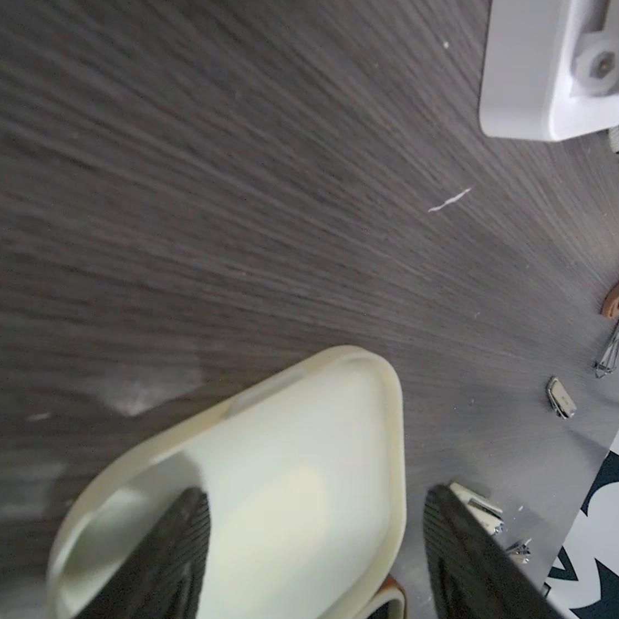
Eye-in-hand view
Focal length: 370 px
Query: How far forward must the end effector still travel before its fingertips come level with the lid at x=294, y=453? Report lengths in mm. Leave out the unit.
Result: 18
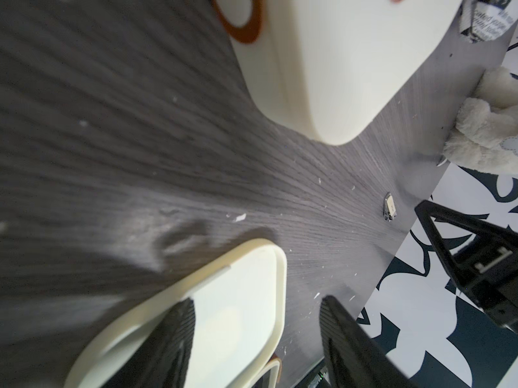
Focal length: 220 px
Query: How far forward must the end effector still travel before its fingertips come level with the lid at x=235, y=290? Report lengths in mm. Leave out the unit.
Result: 15
